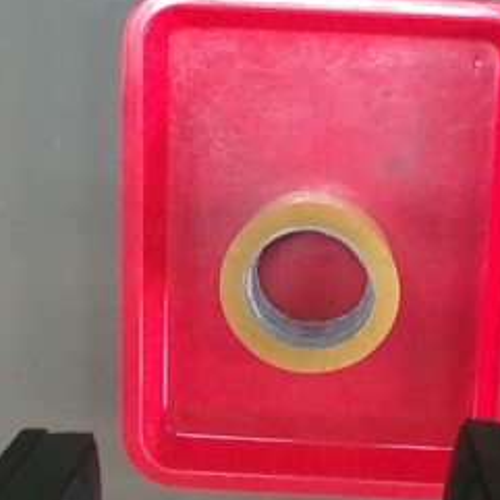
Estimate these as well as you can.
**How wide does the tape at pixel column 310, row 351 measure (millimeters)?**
112 millimeters

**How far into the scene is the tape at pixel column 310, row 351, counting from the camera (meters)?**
0.514 meters

